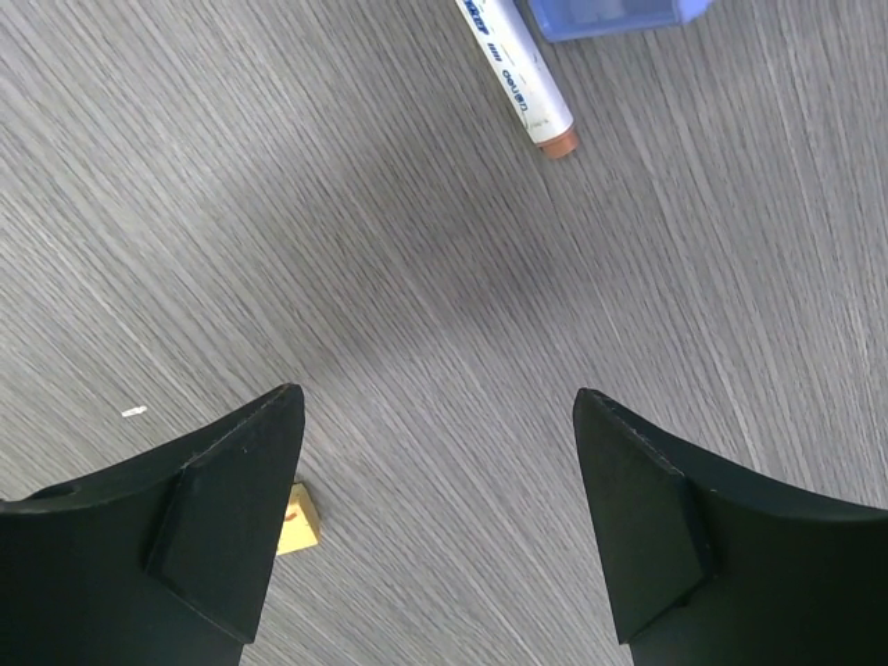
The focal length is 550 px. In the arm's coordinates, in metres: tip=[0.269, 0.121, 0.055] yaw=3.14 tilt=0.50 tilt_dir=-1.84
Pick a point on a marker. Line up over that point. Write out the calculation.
Marker: at (497, 27)
Spot straight below the gripper: (420, 338)
Offset right in the image ≈ 0.021 m
Offset up in the image ≈ 0.094 m
Image right, in the arm's axes = (cos(yaw), sin(yaw)) = (cos(3.14), sin(3.14)) = (-1.000, 0.002)
Image up, in the arm's axes = (-sin(yaw), cos(yaw)) = (-0.002, -1.000)
Move = offset right × image right + offset up × image up = 0.021 × (-1.000, 0.002) + 0.094 × (-0.002, -1.000) = (-0.021, -0.094) m
New position = tip + move = (0.269, 0.121) + (-0.021, -0.094) = (0.248, 0.027) m
Length of the move = √((-0.021)² + (-0.094)²) = 0.096 m
Lined up already (within 0.02 m)? 0.096 ≥ 0.02, so no
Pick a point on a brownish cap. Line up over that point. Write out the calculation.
Brownish cap: at (559, 146)
Spot straight below the gripper: (420, 338)
Offset right in the image ≈ 0.040 m
Offset up in the image ≈ 0.063 m
Image right, in the arm's axes = (cos(yaw), sin(yaw)) = (cos(3.14), sin(3.14)) = (-1.000, 0.002)
Image up, in the arm's axes = (-sin(yaw), cos(yaw)) = (-0.002, -1.000)
Move = offset right × image right + offset up × image up = 0.040 × (-1.000, 0.002) + 0.063 × (-0.002, -1.000) = (-0.040, -0.063) m
New position = tip + move = (0.269, 0.121) + (-0.040, -0.063) = (0.229, 0.058) m
Length of the move = √((-0.040)² + (-0.063)²) = 0.075 m
Lined up already (within 0.02 m)? 0.075 ≥ 0.02, so no
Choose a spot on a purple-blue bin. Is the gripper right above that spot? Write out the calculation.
Purple-blue bin: at (557, 27)
Spot straight below the gripper: (420, 338)
Offset right in the image ≈ 0.035 m
Offset up in the image ≈ 0.093 m
Image right, in the arm's axes = (cos(yaw), sin(yaw)) = (cos(3.14), sin(3.14)) = (-1.000, 0.002)
Image up, in the arm's axes = (-sin(yaw), cos(yaw)) = (-0.002, -1.000)
Move = offset right × image right + offset up × image up = 0.035 × (-1.000, 0.002) + 0.093 × (-0.002, -1.000) = (-0.035, -0.093) m
New position = tip + move = (0.269, 0.121) + (-0.035, -0.093) = (0.234, 0.028) m
Length of the move = √((-0.035)² + (-0.093)²) = 0.099 m
Lined up (within 0.02 m)? 0.099 ≥ 0.02, so no
